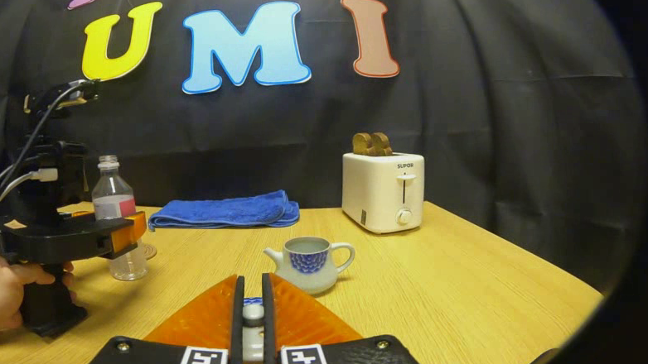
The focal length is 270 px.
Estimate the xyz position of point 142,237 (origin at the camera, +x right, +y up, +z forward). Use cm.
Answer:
(-35.2, -13.8, 43.1)

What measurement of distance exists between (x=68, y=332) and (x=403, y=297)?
383mm

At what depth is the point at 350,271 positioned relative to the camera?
367 mm

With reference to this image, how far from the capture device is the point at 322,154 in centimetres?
69.9

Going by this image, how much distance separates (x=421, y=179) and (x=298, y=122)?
1.162ft

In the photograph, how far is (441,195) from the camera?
0.76 m

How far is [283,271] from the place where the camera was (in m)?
0.30

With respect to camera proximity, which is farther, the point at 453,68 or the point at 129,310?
the point at 453,68

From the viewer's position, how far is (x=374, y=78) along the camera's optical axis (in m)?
0.70

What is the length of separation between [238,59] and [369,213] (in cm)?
54.8

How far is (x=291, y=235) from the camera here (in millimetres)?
513

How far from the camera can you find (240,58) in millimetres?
615

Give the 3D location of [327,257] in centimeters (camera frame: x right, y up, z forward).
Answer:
(0.9, -10.4, 31.4)

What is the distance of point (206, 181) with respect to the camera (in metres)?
0.67

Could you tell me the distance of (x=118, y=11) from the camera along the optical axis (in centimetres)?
50.5

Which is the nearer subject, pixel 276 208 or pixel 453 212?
pixel 276 208

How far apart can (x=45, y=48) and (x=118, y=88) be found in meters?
0.45

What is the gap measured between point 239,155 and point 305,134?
0.19 meters

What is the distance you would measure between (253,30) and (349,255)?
68.3cm

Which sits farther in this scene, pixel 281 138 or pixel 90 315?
pixel 281 138

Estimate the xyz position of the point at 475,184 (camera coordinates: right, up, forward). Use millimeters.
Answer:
(493, -18, 753)
